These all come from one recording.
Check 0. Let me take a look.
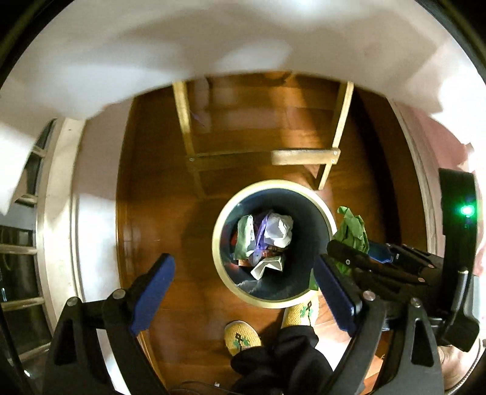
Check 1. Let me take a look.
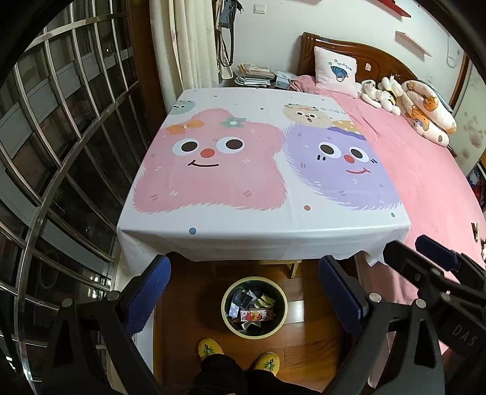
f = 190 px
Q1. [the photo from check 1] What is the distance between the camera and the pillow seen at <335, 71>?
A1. Depth: 98.2 centimetres.

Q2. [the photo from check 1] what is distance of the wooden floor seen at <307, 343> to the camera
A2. That's 69.7 centimetres.

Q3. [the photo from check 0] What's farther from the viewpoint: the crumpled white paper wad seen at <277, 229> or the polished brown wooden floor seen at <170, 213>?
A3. The polished brown wooden floor is farther.

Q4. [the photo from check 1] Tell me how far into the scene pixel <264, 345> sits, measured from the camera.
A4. Roughly 70.0 centimetres from the viewpoint.

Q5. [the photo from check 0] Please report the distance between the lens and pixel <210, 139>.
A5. 63.7 centimetres from the camera.

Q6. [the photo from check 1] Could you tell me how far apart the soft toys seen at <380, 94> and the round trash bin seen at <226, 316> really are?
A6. Approximately 186.9 centimetres.

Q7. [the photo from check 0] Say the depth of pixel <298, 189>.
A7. Close to 34.9 centimetres.

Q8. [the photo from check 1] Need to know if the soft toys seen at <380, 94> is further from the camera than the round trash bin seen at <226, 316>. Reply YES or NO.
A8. YES

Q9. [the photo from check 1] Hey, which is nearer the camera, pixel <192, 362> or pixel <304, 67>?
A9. That would be pixel <192, 362>.

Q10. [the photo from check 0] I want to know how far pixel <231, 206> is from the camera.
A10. 33.8 centimetres.

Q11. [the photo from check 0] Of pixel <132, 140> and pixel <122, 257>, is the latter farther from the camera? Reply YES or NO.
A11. NO

